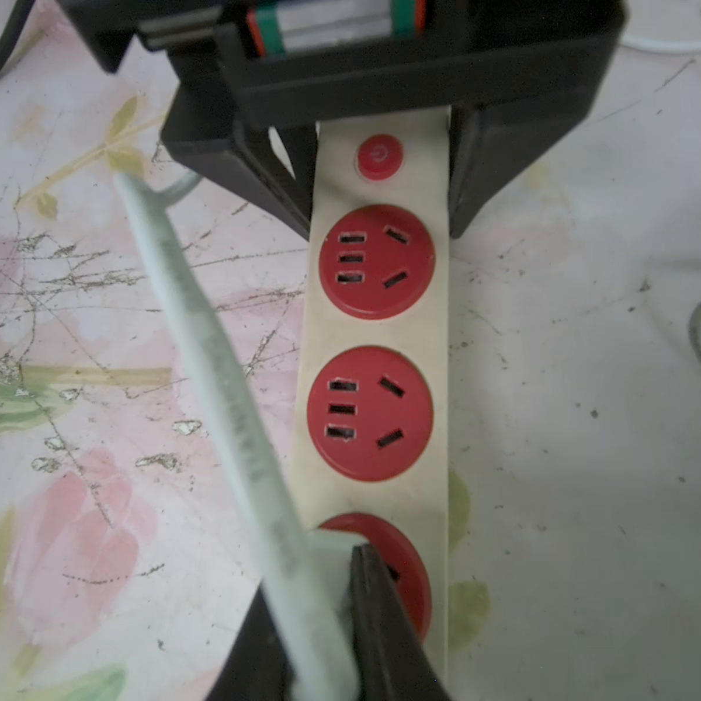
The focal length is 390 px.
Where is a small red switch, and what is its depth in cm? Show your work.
Location: (378, 157)
Edges: (356, 157), (403, 157)
Size in pixels = 403 - 356 = 47 px
Real size ≈ 1.6 cm
Depth = focal length · real size / size in pixels = 390 · 1.6 / 47 = 13.3 cm
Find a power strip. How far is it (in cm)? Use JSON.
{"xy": [376, 332], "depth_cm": 11.9}
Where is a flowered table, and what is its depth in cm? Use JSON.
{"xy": [613, 455], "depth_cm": 12.7}
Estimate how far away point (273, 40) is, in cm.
7.3
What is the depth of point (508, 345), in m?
0.141
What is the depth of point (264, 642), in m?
0.065
